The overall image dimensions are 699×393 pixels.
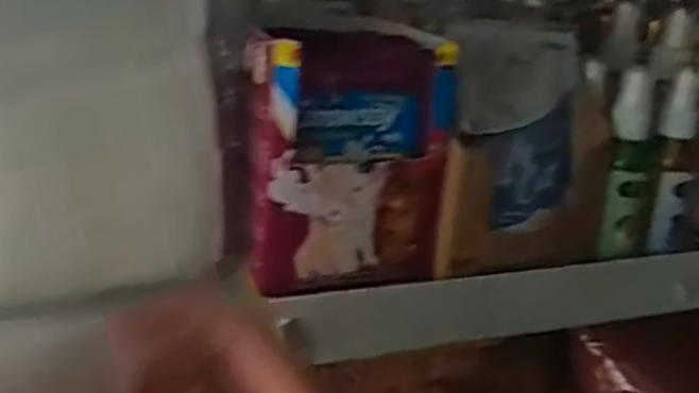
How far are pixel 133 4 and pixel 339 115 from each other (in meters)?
0.105

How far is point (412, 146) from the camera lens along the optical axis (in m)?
0.363

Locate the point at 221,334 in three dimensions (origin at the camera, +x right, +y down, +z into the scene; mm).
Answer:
(-38, 41, 222)

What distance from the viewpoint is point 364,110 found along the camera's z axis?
1.153 feet

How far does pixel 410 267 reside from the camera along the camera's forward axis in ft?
1.237

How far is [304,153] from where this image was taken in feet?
1.120

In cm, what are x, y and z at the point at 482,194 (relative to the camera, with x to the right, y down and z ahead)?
(6.5, -0.1, 36.3)

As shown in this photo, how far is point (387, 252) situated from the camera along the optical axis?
14.64 inches

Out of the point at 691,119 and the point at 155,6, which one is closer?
the point at 155,6

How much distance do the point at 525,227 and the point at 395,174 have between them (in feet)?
0.269

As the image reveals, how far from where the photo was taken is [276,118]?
324mm

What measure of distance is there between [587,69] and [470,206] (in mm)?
115

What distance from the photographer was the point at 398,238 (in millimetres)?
368

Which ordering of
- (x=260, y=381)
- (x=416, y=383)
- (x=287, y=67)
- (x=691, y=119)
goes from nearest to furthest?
(x=260, y=381), (x=287, y=67), (x=691, y=119), (x=416, y=383)

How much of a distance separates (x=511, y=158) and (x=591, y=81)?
7.2cm

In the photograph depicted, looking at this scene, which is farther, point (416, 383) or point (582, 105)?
point (416, 383)

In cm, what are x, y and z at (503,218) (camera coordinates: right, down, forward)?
(7.9, 1.1, 38.2)

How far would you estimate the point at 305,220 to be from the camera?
0.344 meters

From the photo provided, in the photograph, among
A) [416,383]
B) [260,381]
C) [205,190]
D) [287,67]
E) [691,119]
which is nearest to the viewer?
[260,381]

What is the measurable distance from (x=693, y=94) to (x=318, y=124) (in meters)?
0.203

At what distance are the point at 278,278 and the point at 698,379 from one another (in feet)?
1.610

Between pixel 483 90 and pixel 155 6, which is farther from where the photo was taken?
pixel 483 90

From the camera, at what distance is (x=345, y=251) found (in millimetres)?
358
